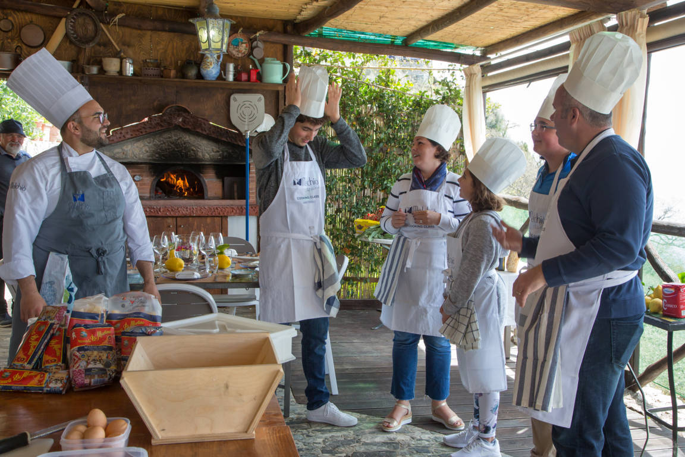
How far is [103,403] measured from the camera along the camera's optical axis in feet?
4.63

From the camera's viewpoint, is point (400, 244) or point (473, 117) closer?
point (400, 244)

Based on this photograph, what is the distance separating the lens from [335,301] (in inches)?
126

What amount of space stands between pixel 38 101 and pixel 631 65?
2384 millimetres

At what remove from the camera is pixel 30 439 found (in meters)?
1.18

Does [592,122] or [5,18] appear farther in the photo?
[5,18]

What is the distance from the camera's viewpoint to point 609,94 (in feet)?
6.32

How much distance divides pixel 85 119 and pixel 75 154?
16 cm

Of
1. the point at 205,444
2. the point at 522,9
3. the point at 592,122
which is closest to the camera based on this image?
the point at 205,444

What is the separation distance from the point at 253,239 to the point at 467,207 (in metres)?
3.78

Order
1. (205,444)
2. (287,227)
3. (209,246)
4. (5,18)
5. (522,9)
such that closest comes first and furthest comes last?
(205,444) < (287,227) < (209,246) < (522,9) < (5,18)

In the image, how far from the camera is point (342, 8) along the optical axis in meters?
5.20

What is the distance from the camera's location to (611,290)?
6.44 feet

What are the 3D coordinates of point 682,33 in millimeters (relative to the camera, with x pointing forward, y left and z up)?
(3729, -2249, 1287)

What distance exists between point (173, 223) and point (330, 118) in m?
3.51

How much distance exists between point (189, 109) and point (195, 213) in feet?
3.78

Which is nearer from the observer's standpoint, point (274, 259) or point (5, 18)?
point (274, 259)

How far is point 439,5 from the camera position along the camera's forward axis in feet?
16.7

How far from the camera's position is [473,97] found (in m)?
6.33

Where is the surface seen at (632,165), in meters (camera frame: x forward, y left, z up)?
(1.81, -0.93, 0.20)

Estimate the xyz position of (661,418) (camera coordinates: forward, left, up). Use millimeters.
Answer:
(3816, -2157, -1281)

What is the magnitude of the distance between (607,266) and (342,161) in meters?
1.92

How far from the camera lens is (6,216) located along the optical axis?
2268mm
